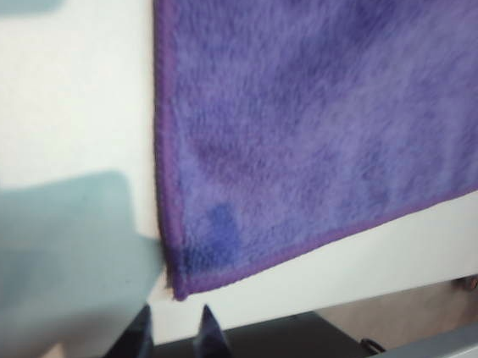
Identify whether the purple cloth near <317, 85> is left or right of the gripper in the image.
right
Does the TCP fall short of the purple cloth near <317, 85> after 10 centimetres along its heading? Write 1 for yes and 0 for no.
0
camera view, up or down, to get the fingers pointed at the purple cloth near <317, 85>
up
